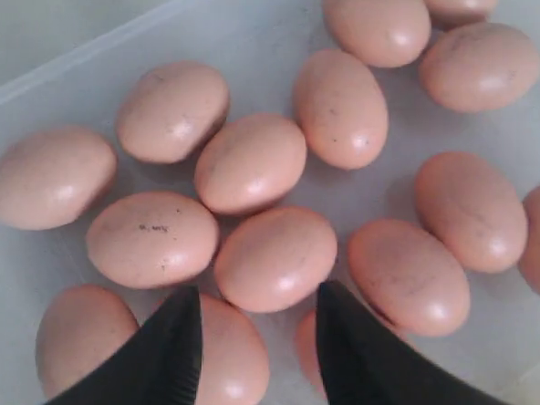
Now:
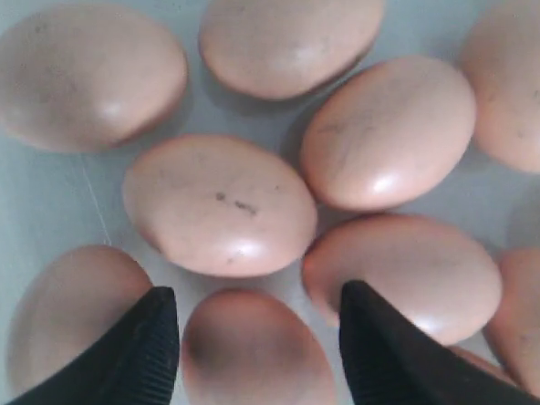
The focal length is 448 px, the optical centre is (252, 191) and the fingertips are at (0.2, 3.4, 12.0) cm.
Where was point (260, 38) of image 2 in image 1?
[146, 125]
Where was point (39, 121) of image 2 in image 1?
[25, 210]
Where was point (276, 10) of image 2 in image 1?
[151, 104]
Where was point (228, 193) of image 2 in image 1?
[146, 223]
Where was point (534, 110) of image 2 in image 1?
[335, 121]
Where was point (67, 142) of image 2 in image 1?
[45, 221]
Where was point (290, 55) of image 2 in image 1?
[167, 131]
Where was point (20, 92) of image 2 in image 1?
[11, 195]
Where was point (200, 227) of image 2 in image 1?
[133, 249]
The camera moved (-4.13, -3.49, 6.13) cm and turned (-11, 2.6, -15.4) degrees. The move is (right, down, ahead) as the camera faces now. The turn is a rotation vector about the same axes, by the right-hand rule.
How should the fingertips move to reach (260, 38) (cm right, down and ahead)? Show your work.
Same point in image 1: (146, 125)
Lens distortion: small
Without the rotation = (146, 125) rotated by (11, -2.6, 15.4) degrees = (153, 2)
Disparity in x = 153 − 260 = -107 px
Pixels from centre = 153 − 252 = -99 px
Depth = (focal length × move right − pixels from centre × move ahead) / disparity = (448 × (-4.13) − (-99) × 6.13) / (-107) = (-1850.24 − (-606.87)) / (-107) = -1243.37 / (-107) = 11.6 cm
Right of the camera = (x − centre x) × depth / focal length = (260 − 252) × 11.6 / 448 = 0.2 cm
Down from the camera = (y − centre y) × depth / focal length = (38 − 191) × 11.6 / 448 = -4.0 cm
Offset = (right, down, depth) − fingertips = (0.2, -4.0, 11.6) − (0.2, 3.4, 12.0) = (0.0, -7.4, -0.4) cm
If I closed now, would that point be between the fingertips? no
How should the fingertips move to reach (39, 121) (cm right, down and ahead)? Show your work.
Same point in image 1: (25, 210)
Lens distortion: small
Without the rotation = (25, 210) rotated by (11, -2.6, 15.4) degrees = (8, 57)
Disparity in y = 57 − 121 = -64 px
Pixels from centre = 57 − 191 = -134 px
Depth = (focal length × move down − pixels from centre × move ahead) / disparity = (448 × (-3.49) − (-134) × 6.13) / (-64) = (-1563.52 − (-821.42)) / (-64) = -742.1 / (-64) = 11.6 cm
Right of the camera = (x − centre x) × depth / focal length = (39 − 252) × 11.6 / 448 = -5.5 cm
Down from the camera = (y − centre y) × depth / focal length = (121 − 191) × 11.6 / 448 = -1.8 cm
Offset = (right, down, depth) − fingertips = (-5.5, -1.8, 11.6) − (0.2, 3.4, 12.0) = (-5.7, -5.2, -0.4) cm
If I closed now, would that point be between the fingertips? no
